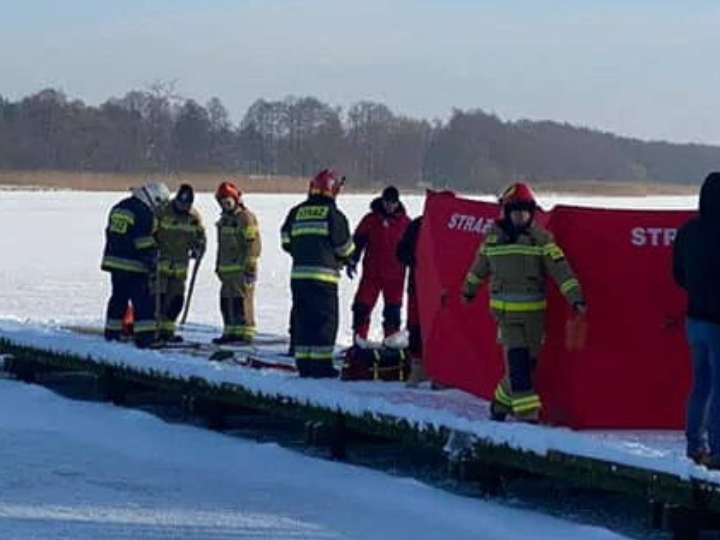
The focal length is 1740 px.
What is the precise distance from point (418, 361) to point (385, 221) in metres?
1.57

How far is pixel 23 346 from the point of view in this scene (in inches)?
575

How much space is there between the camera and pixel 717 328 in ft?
27.3

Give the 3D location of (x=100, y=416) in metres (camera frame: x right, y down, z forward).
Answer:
(-1.90, 1.07, 12.78)

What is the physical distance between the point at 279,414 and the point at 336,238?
1426 mm

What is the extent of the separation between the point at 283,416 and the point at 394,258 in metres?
2.24

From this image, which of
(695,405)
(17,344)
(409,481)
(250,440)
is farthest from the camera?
(17,344)

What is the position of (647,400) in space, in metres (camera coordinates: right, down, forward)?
(1.61, 0.73, 9.80)

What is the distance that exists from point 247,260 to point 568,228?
16.1 ft

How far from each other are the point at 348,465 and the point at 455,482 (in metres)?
0.86

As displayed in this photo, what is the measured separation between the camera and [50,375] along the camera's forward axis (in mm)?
15372

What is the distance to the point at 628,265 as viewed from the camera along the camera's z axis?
9800 millimetres

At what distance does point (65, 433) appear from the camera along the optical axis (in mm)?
11859

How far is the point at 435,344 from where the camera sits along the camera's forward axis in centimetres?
1164

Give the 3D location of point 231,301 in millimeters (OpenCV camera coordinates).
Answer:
(-1071, 263, 14552)

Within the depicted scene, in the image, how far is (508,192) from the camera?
9506mm

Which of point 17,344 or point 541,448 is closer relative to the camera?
point 541,448

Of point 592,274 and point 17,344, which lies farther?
point 17,344

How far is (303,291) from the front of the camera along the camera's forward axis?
12.2 m

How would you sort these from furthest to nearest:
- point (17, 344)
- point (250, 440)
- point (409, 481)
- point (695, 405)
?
point (17, 344), point (250, 440), point (409, 481), point (695, 405)

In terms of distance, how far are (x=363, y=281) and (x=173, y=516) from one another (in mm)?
5088

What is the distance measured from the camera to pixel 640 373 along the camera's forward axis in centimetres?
979

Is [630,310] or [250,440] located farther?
[250,440]
